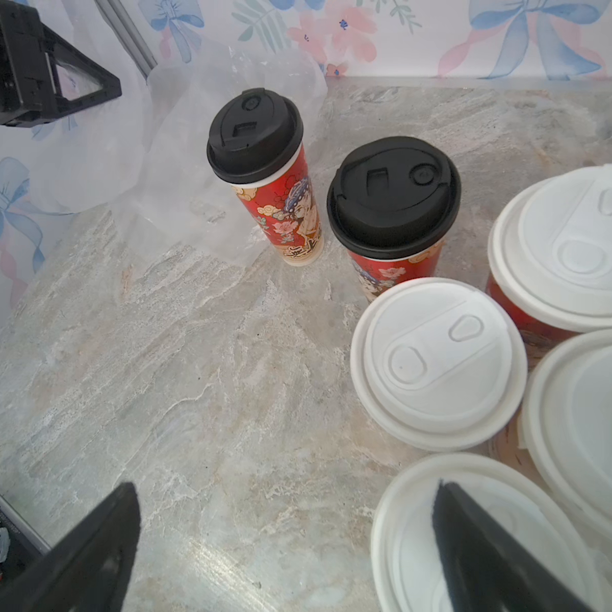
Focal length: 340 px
[request] Is the white lid at pixel [436, 351] less than 8 cm from the gripper's fingertips? Answer yes or no.
[reply] No.
